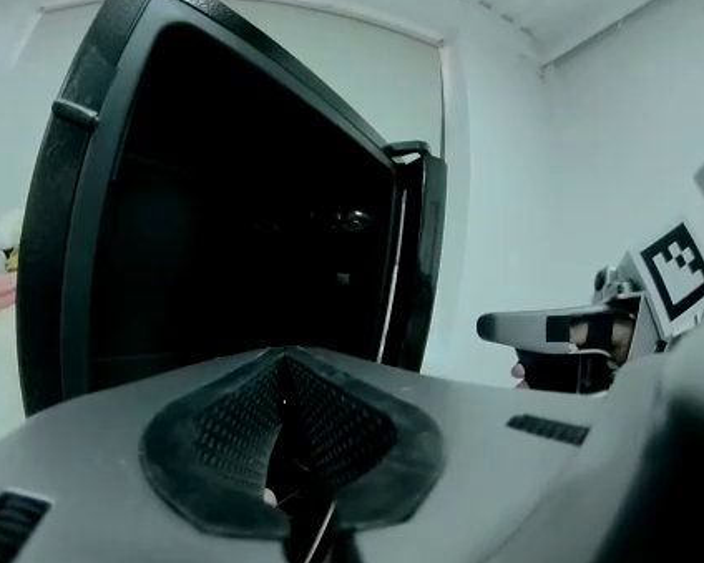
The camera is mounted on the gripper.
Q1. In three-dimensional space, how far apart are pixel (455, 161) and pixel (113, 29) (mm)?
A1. 1760 mm

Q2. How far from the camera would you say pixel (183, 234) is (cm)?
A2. 35.5 cm

